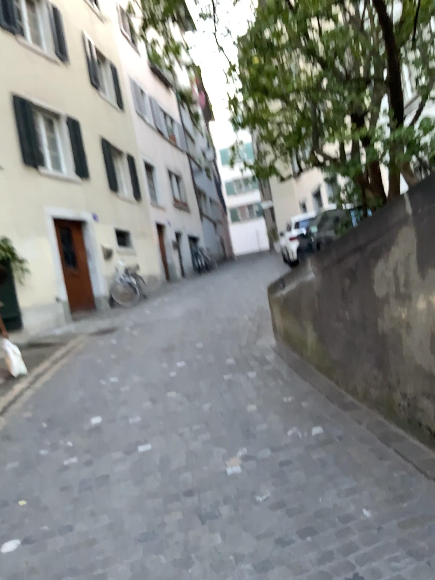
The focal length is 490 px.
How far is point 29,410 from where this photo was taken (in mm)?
4773

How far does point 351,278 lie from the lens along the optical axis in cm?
350

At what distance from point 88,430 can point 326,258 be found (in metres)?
2.41

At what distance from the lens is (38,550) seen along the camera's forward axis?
8.22 feet

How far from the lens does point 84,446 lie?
12.0 ft

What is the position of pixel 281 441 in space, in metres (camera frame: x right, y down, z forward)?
(0.42, 1.02, 3.14)

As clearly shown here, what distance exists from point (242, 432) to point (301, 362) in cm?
133

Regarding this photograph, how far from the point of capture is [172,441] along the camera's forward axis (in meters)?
3.46

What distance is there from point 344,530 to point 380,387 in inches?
47.5

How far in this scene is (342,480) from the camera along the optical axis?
8.49 ft

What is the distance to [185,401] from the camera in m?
4.24

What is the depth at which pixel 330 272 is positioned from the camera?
12.8 ft

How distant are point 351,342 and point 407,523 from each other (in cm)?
156

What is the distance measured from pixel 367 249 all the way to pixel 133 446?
2.13 meters

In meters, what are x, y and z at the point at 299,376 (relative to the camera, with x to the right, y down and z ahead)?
(0.73, 0.81, 4.28)

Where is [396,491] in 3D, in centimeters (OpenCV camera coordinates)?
(90, 103, 242)

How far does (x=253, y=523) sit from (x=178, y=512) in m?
0.45

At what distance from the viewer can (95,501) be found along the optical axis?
2.90 m
